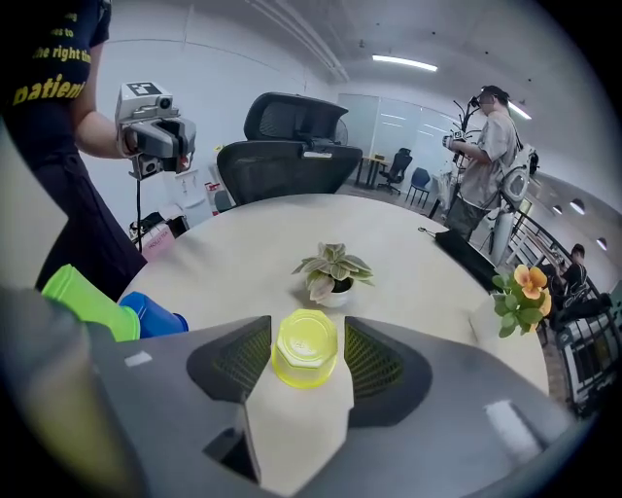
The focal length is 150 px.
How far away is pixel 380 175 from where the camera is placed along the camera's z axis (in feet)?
11.161

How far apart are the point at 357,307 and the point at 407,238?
0.277m

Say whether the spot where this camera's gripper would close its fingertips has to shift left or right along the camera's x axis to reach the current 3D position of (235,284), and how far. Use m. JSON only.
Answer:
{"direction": "left", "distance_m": 0.112}

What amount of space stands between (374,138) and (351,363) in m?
4.448

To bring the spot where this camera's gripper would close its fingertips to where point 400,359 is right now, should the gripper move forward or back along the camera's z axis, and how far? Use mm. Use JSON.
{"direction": "back", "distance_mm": 57}

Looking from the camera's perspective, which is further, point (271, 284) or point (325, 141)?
point (325, 141)

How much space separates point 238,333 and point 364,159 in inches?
164.66

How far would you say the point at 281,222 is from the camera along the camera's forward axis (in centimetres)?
37.6

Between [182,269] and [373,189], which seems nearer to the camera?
[182,269]

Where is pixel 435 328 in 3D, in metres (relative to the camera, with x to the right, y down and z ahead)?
(0.197, 0.129, 0.168)

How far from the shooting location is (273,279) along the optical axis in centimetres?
23.3

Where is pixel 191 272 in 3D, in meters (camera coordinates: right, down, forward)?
(-0.215, 0.050, 0.224)

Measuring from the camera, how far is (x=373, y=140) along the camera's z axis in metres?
3.128

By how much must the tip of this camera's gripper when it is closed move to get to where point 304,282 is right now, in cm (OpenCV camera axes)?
(-0.1, 0.7, 12.7)

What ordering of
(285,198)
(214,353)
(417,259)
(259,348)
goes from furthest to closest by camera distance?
(285,198)
(417,259)
(259,348)
(214,353)

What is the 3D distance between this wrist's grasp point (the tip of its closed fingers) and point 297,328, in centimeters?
1.6

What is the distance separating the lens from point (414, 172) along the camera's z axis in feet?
9.206

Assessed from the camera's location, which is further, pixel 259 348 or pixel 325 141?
pixel 325 141

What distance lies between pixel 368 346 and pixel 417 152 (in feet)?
14.220

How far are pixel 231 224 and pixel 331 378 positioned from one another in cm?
38.2

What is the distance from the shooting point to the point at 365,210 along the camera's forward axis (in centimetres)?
47.7

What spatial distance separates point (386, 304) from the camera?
20.5cm

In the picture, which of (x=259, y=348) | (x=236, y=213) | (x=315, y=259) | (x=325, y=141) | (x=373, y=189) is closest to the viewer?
(x=259, y=348)

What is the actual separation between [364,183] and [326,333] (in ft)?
13.980

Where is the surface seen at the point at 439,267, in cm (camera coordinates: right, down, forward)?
(30.4, 5.2, 27.5)

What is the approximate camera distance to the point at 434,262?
28.9 centimetres

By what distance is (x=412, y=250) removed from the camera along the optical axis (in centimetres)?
32.0
